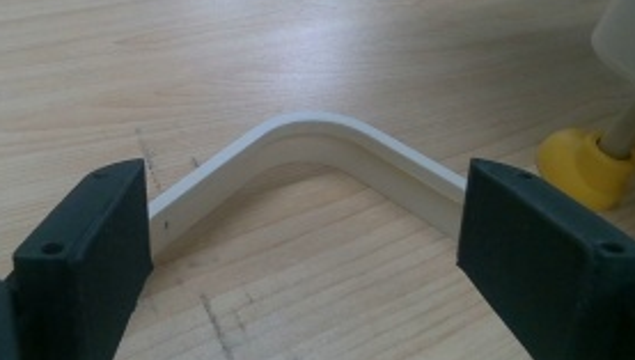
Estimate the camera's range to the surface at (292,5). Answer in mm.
approx. 354 millimeters
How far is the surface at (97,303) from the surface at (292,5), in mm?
approx. 318 millimeters
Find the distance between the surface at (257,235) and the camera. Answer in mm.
approx. 215 millimeters
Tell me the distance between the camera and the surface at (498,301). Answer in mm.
approx. 97 millimeters
